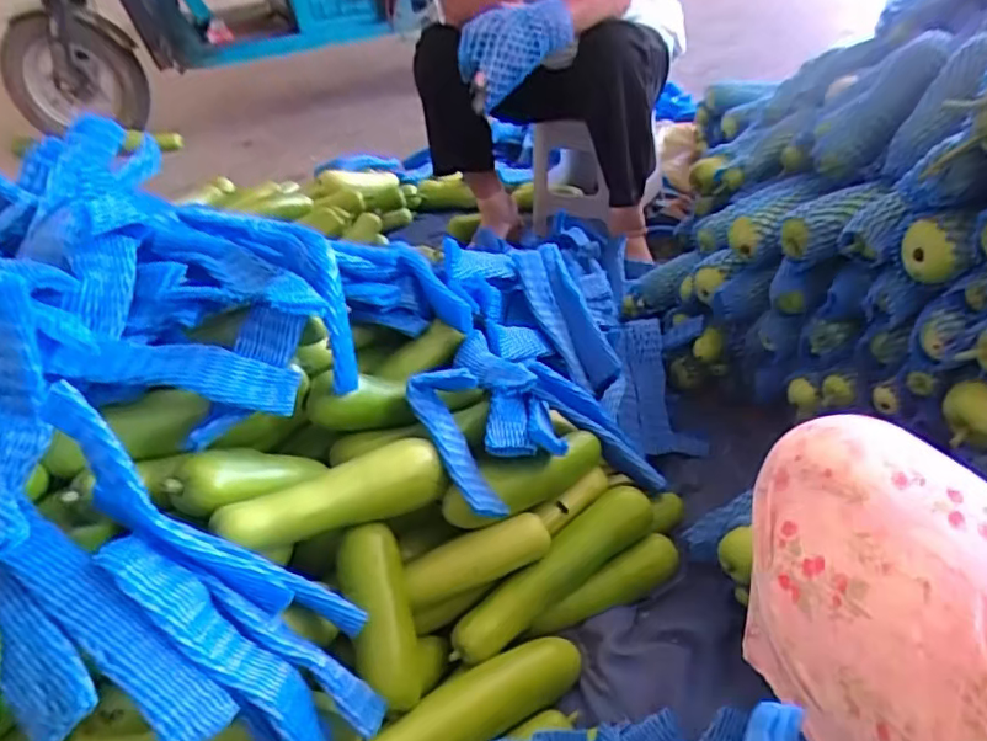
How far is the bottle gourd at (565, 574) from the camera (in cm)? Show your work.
Edge pixels: (454, 652), (647, 496)
True size ≈ 28.4 cm
Size in the image = √((647 - 454)² + (652 - 496)²) = 248 px
Focal length ≈ 710 px
Depth = focal length × true size / size in the image = 710 × 28.4 / 248 = 81.3 cm
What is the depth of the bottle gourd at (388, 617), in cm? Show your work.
Edge pixels: (359, 526), (401, 712)
True size ≈ 18.1 cm
Size in the image = √((401 - 359)² + (712 - 526)²) = 191 px
Depth = focal length × true size / size in the image = 710 × 18.1 / 191 = 67.3 cm
